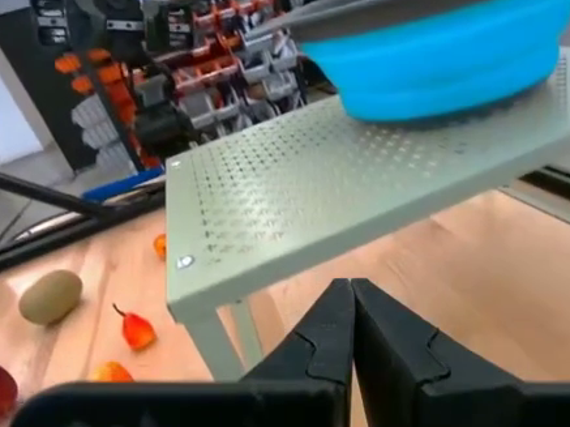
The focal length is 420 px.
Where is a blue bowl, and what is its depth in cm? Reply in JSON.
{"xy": [433, 65], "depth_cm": 22.1}
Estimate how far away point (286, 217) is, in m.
0.212
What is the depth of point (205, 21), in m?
2.160
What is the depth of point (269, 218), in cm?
21.5
